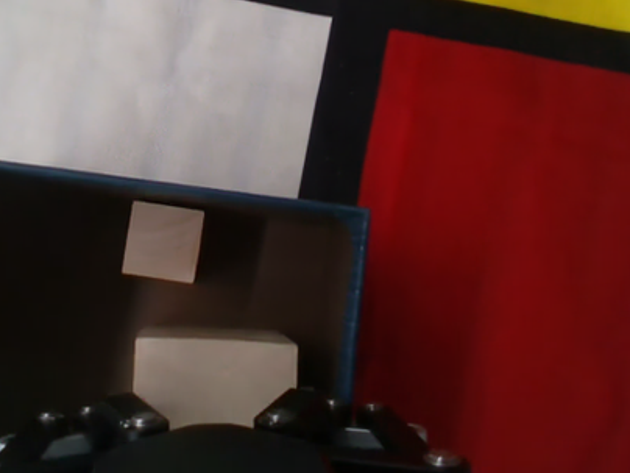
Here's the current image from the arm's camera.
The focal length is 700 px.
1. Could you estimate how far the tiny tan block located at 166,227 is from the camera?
It's roughly 28.5 centimeters from the lens.
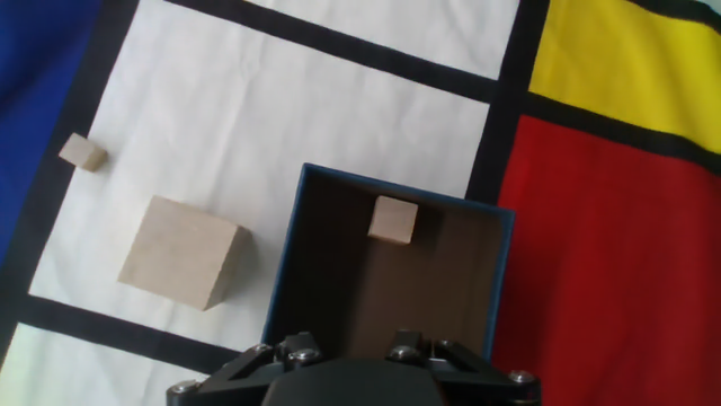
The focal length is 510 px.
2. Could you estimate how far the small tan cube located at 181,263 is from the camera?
It's roughly 32.9 centimeters from the lens.
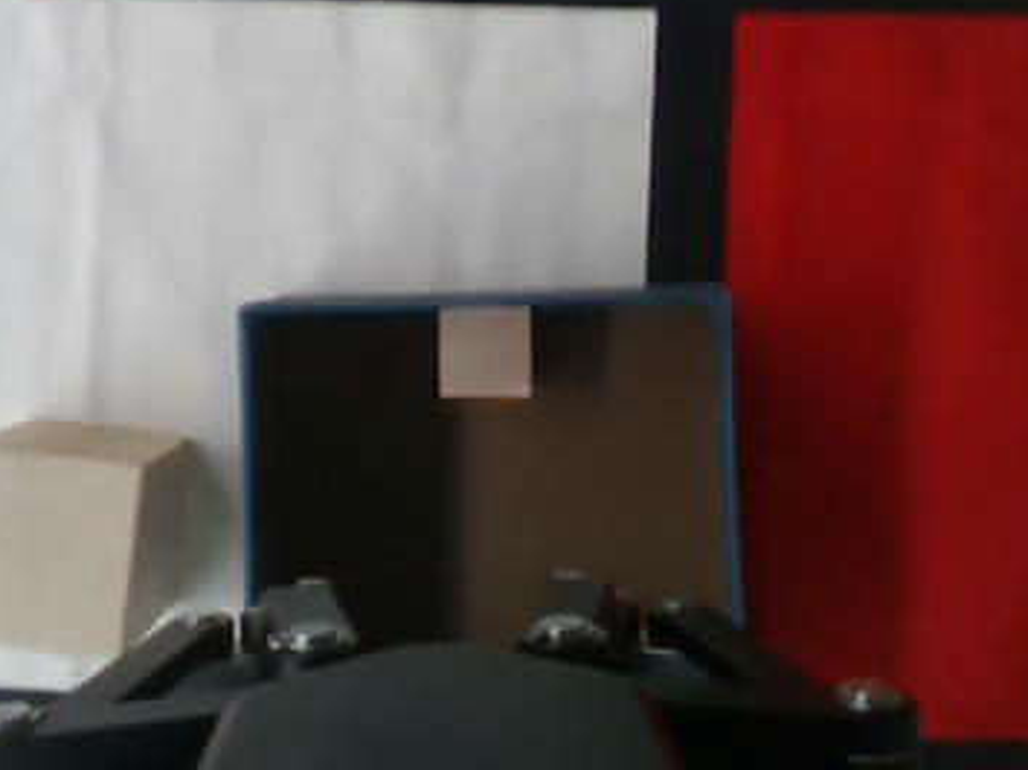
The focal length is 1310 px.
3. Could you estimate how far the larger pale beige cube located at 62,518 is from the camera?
It's roughly 40.0 centimeters from the lens.
